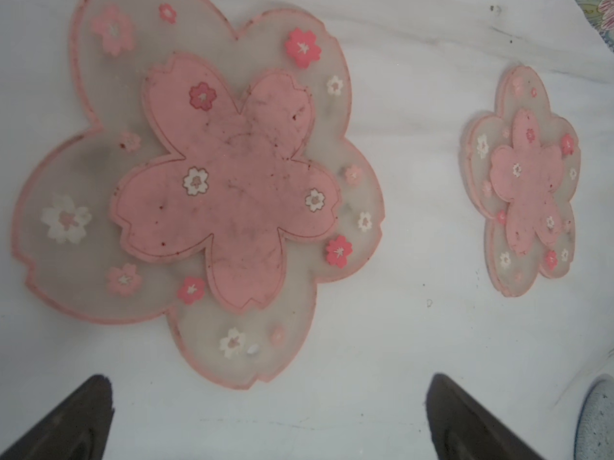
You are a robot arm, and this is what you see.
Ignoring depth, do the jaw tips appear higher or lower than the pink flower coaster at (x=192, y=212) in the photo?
lower
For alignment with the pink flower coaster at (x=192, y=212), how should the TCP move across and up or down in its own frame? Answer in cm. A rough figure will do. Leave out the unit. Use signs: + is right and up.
(-3, 3)
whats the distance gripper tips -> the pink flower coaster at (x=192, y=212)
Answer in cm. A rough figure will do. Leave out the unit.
7
